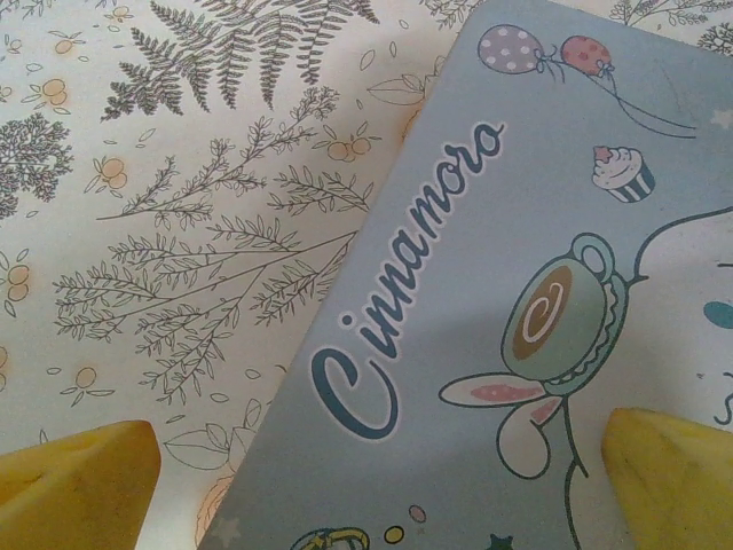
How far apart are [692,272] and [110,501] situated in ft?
0.421

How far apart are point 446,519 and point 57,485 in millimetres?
68

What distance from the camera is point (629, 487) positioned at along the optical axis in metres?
0.085

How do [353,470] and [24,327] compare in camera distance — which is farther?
[24,327]

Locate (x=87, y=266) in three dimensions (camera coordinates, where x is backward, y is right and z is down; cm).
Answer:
(-19.4, -12.4, -0.4)

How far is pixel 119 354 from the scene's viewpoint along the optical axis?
0.183 m

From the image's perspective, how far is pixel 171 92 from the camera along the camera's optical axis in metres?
0.215

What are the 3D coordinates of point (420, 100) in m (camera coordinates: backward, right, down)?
(-0.204, 0.023, -0.080)

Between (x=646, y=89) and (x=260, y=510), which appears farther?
(x=646, y=89)

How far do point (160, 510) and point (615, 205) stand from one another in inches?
7.18

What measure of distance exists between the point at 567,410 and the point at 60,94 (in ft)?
0.857

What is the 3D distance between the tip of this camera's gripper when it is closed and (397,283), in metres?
0.033

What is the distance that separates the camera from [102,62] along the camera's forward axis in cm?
22.3

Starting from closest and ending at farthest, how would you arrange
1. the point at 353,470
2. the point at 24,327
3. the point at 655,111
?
the point at 353,470
the point at 655,111
the point at 24,327

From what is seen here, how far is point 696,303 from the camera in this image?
0.098 metres

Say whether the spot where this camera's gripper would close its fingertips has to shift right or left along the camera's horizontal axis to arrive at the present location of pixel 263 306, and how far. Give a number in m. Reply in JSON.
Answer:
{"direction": "left", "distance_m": 0.046}

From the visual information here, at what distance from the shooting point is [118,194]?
0.202 meters

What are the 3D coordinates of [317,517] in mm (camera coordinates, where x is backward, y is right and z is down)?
(-90, -11, 49)

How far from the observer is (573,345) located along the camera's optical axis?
9.6 cm

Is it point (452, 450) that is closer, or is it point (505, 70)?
point (452, 450)

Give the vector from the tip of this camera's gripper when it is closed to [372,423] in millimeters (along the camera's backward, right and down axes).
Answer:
(1, -1, -4)

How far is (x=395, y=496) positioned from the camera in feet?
0.293

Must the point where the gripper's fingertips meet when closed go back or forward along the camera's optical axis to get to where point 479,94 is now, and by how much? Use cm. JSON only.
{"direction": "forward", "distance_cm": 1.8}

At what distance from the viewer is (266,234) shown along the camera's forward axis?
192 millimetres

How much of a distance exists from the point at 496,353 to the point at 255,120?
0.536 ft

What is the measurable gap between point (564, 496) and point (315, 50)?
0.209 meters

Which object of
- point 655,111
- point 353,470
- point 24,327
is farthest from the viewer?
point 24,327
